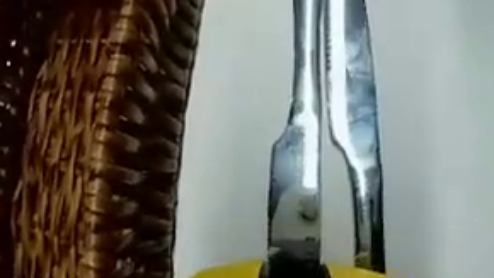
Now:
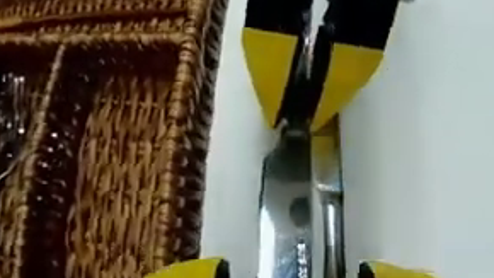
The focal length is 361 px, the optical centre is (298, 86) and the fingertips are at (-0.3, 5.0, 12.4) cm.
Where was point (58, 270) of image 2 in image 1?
[3, 264]
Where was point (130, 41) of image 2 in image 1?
out of view
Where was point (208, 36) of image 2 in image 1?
out of view
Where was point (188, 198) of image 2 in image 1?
[150, 171]
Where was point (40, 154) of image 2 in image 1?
out of view
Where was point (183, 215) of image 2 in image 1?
[139, 196]
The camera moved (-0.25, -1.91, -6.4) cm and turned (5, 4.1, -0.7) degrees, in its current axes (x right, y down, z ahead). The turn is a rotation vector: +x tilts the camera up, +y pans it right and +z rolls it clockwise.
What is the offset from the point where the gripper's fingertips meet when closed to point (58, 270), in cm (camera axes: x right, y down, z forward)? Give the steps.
Same point in image 1: (3, 264)
Lens distortion: too large to triangulate
Depth by eye ≈ 15.3 cm
Right of the camera ≈ -13.7 cm
Down from the camera ≈ 10.5 cm
From the fingertips = (right, down, depth) - fingertips = (-13.7, 10.5, 15.3) - (-0.3, 5.0, 12.4) = (-13.4, 5.5, 2.9) cm
Would the fingertips close on that exact spot? no
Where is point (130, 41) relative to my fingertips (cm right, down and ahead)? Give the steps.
Same point in image 1: out of view, so can't triangulate
Depth by eye ≈ 17.6 cm
Right of the camera ≈ -8.9 cm
Down from the camera ≈ -2.4 cm
From the fingertips = (right, down, depth) - fingertips = (-8.9, -2.4, 17.6) - (-0.3, 5.0, 12.4) = (-8.6, -7.4, 5.2) cm
Would the fingertips close on that exact spot? no
